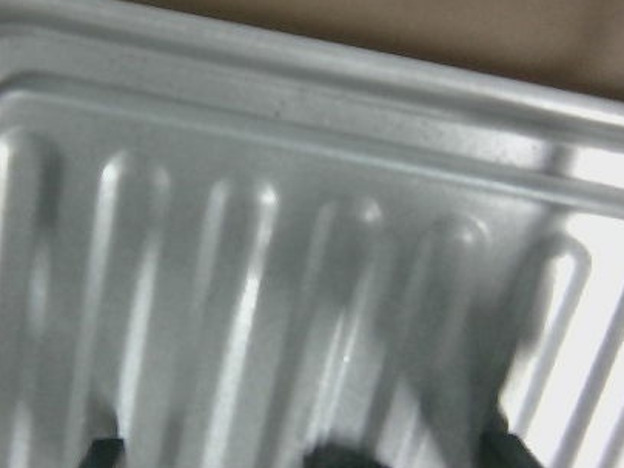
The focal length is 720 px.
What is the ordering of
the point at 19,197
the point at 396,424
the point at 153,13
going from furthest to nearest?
the point at 396,424 → the point at 19,197 → the point at 153,13

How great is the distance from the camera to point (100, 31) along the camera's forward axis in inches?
4.65

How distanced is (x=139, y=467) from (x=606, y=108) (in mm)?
115

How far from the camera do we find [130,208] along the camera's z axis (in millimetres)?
133

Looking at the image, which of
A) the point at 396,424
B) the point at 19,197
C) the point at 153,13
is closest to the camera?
the point at 153,13

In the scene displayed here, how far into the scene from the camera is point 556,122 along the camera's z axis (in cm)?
13.0

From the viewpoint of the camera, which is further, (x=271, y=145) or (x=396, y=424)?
(x=396, y=424)

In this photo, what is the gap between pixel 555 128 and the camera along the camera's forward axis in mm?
131

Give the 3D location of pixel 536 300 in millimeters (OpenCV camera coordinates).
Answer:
(43, 13, 143)

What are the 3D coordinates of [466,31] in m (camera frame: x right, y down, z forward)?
(0.027, -0.036, 0.128)

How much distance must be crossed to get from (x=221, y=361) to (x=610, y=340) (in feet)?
0.252

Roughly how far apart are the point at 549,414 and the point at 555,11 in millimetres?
80

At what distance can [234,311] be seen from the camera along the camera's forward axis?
14.1cm

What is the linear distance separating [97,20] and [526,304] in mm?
95

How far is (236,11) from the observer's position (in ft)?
0.407

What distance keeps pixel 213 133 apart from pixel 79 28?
2.9cm

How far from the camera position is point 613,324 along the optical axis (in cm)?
14.6

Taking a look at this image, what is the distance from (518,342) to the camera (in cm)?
14.6

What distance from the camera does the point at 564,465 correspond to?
0.514 ft

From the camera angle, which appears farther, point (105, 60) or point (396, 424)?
point (396, 424)

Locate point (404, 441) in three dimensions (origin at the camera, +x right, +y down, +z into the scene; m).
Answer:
(0.019, 0.043, 0.153)

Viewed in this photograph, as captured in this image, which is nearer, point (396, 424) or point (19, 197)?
point (19, 197)

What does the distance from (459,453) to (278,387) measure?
0.041 metres
